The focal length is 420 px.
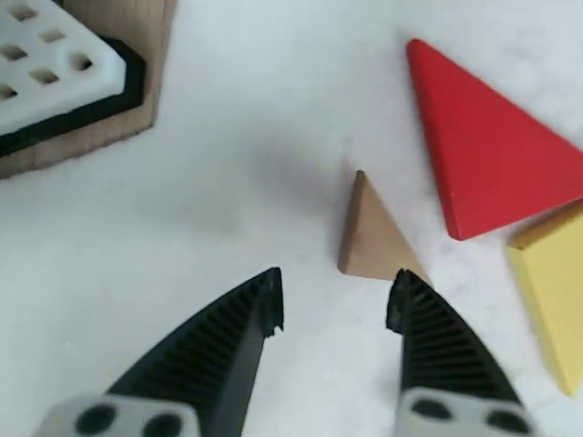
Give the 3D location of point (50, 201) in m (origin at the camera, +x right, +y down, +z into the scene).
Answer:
(-0.072, -0.005, 0.127)

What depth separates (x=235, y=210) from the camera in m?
0.138

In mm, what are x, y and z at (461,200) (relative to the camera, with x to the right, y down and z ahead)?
(59, -6, 144)

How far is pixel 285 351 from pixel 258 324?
0.138 ft

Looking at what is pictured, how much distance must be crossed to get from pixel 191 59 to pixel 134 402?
9.7 cm

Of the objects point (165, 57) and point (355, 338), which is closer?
point (165, 57)

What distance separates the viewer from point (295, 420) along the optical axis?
155 millimetres

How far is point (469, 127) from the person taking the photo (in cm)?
14.1

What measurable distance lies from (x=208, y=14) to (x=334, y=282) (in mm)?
96

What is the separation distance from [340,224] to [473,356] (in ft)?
0.217

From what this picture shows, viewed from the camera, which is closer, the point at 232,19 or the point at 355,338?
the point at 232,19

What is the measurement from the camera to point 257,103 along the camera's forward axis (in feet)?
0.441

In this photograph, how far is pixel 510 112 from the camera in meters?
0.145

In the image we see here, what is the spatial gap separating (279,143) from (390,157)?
40mm

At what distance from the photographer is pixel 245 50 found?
131mm

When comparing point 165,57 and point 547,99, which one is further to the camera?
point 547,99

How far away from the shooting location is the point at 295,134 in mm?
138

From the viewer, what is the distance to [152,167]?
13.1cm

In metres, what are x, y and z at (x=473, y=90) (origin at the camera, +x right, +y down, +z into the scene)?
(0.062, -0.043, 0.141)

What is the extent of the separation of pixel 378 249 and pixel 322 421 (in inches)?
2.76

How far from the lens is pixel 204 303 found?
0.141 m
